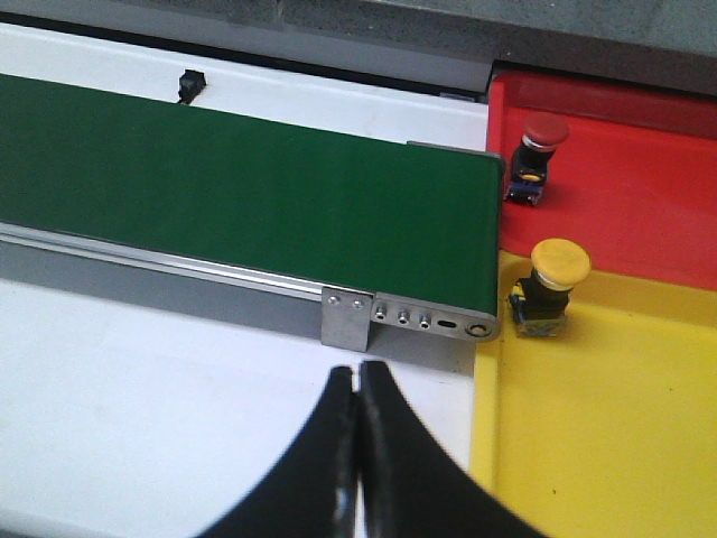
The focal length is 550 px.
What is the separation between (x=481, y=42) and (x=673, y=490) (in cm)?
40.9

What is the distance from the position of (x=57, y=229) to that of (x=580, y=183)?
0.439m

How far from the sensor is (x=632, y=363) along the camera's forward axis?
15.77 inches

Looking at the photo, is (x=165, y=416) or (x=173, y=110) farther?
(x=173, y=110)

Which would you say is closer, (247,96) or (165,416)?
(165,416)

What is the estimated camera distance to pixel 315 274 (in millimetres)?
354

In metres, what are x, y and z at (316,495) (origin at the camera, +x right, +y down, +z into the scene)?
(-0.005, 0.030, 0.069)

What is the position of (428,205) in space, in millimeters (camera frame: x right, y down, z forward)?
(53, -36, 399)

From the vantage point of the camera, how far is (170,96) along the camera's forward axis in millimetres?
575

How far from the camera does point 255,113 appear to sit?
0.565 m

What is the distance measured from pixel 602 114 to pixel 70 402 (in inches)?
21.58

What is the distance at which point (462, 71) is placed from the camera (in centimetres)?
58.4

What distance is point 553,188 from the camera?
0.515 m

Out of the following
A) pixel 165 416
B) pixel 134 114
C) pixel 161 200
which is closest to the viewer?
pixel 165 416

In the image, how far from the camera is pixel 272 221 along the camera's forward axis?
381 millimetres

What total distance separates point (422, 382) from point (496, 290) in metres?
0.085

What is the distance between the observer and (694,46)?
0.510 m

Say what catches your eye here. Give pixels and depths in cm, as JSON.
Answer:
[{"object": "yellow tray", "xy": [605, 438], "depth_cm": 36.4}, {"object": "red tray", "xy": [639, 202], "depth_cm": 50.8}, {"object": "red button", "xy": [543, 135], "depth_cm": 44.4}, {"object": "yellow button", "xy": [559, 266], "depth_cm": 35.9}]
